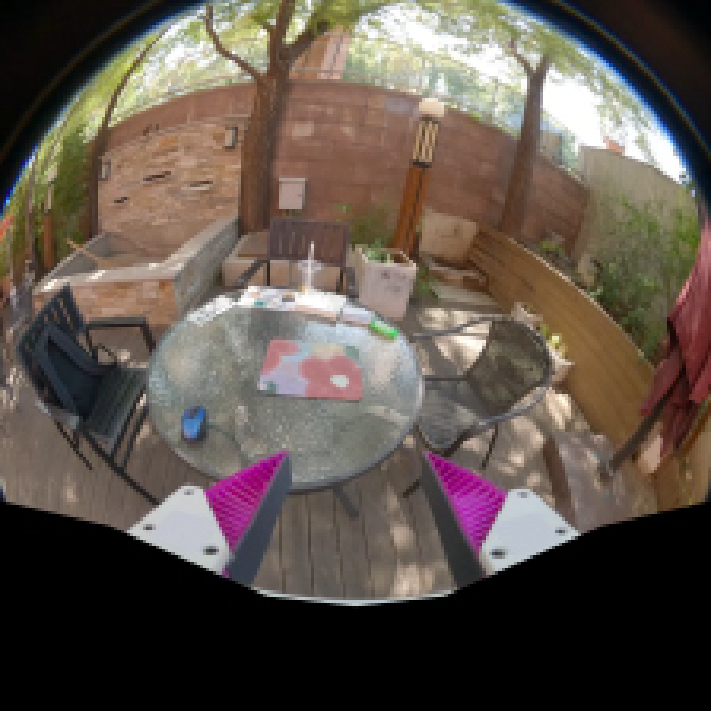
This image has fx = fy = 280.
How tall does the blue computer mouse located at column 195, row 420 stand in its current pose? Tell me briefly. Its top is 3.6 centimetres up.
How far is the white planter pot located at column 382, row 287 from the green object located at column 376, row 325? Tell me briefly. approx 135.4 centimetres
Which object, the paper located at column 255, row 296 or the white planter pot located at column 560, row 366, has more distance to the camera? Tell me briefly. The white planter pot is more distant.
